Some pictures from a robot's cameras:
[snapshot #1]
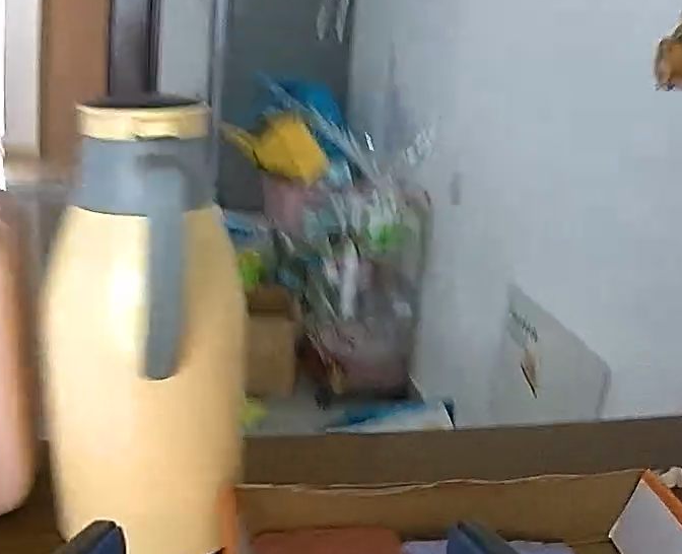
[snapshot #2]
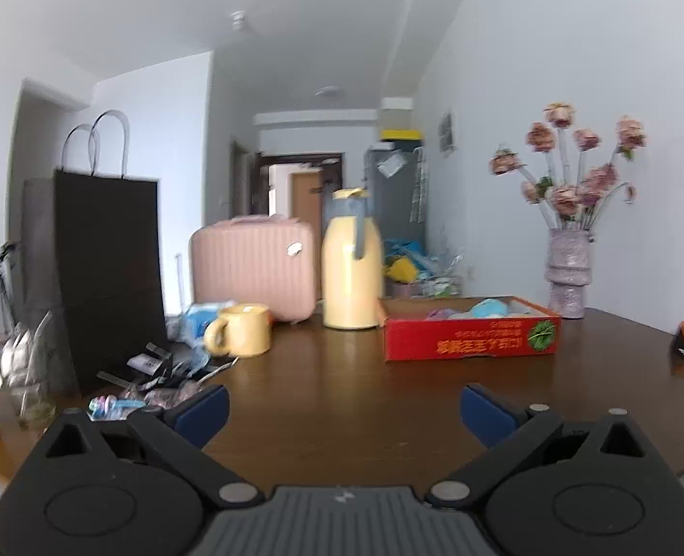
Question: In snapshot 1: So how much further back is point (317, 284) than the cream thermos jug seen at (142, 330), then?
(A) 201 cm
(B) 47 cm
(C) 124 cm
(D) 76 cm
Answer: A

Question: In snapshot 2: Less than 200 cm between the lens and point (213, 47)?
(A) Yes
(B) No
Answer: B

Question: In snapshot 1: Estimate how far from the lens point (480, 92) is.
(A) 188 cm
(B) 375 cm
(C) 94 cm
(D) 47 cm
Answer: A

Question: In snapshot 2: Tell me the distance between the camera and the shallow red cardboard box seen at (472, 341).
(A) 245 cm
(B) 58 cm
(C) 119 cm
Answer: B

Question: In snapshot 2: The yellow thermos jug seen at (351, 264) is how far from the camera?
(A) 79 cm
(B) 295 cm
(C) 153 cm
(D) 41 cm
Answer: A

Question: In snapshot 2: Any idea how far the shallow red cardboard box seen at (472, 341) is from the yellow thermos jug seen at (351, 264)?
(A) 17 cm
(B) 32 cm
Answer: B

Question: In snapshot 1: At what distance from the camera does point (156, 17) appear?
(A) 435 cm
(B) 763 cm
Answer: A

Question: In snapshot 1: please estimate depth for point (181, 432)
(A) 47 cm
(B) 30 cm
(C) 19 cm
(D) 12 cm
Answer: A

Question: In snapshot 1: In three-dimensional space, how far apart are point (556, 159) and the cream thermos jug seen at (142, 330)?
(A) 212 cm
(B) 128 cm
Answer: B

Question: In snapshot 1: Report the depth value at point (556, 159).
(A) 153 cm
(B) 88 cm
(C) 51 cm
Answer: A

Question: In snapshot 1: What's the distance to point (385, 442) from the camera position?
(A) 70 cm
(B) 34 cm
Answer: A

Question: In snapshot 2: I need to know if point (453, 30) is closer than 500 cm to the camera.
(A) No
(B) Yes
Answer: B

